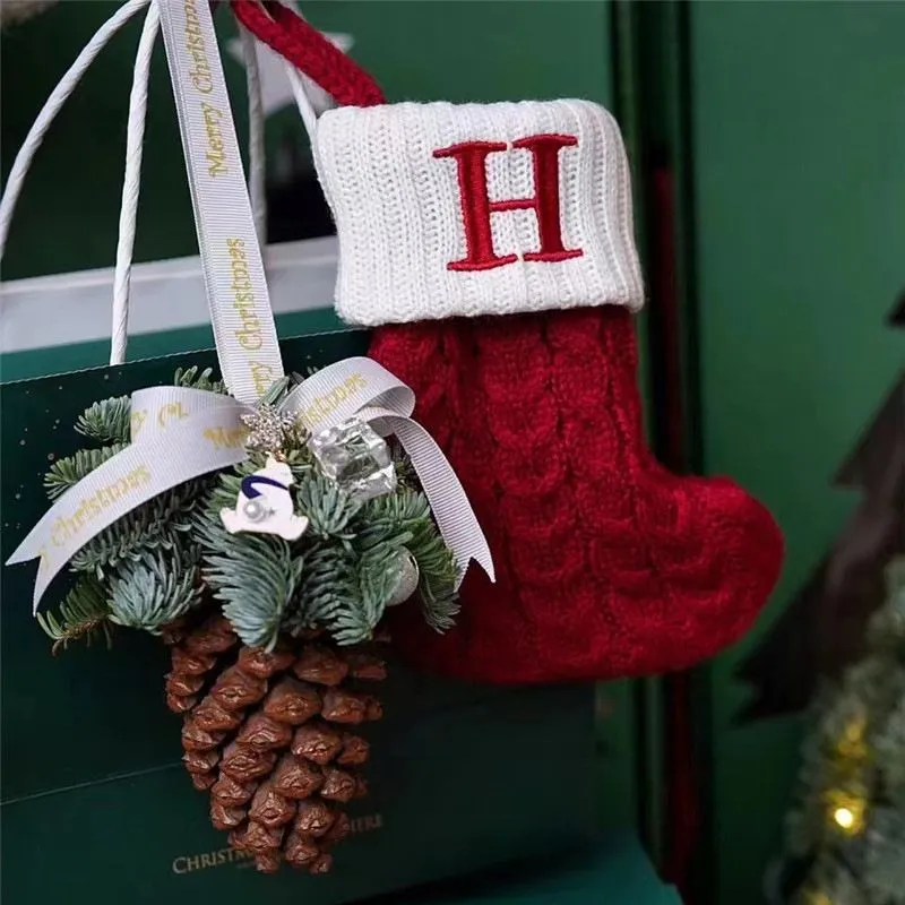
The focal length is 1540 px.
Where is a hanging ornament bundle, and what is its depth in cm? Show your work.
Location: (260, 606)
Edges: (206, 371), (324, 869)
Size in the image = sqrt((324 - 206)^2 + (869 - 371)^2) = 512 px
Physical size ≈ 15.5 cm
Distance from the camera = focal length * physical size / size in the image = 1540 * 15.5 / 512 = 46.6 cm
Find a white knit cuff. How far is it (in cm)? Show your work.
Location: (477, 209)
Edges: (328, 200), (631, 216)
Size in the image = sqrt((631 - 328)^2 + (216 - 200)^2) = 303 px
Physical size ≈ 10.2 cm
Distance from the camera = focal length * physical size / size in the image = 1540 * 10.2 / 303 = 51.8 cm
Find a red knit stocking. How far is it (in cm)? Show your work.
Location: (576, 508)
Edges: (457, 321), (678, 668)
Size in the image = sqrt((678 - 457)^2 + (668 - 321)^2) = 411 px
Physical size ≈ 14.7 cm
Distance from the camera = focal length * physical size / size in the image = 1540 * 14.7 / 411 = 55.1 cm
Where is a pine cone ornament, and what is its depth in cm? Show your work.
Location: (275, 737)
Edges: (218, 614), (320, 872)
Size in the image = sqrt((320 - 218)^2 + (872 - 614)^2) = 277 px
Physical size ≈ 8.4 cm
Distance from the camera = focal length * physical size / size in the image = 1540 * 8.4 / 277 = 46.7 cm
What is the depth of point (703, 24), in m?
0.730
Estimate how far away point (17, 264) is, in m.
0.642
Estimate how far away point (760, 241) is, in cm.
74.4
